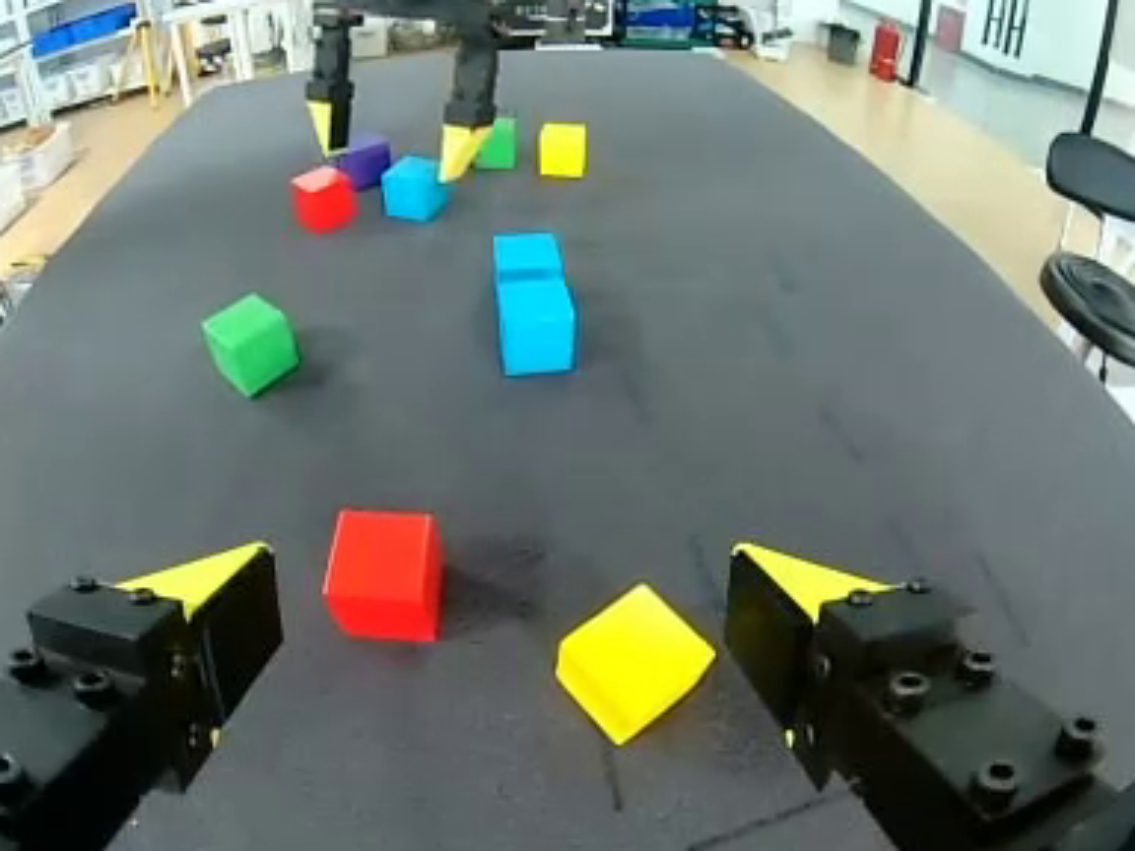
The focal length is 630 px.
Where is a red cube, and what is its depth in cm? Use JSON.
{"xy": [382, 562], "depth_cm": 16.8}
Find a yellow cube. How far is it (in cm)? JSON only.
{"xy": [634, 660], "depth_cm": 14.4}
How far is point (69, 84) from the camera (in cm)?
345.4
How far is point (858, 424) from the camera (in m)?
0.247
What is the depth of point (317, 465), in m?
0.234
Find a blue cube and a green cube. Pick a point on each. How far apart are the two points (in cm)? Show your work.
Blue cube: at (536, 305), depth ~ 26.5 cm
Green cube: at (252, 341), depth ~ 25.2 cm
Offset across the image ~ 12.3 cm
Depth offset = 26.5 - 25.2 = 1.3 cm
Distance = sqrt(offset across the image**2 + depth offset**2) = sqrt(12.3**2 + 1.3**2) = 12.4 cm
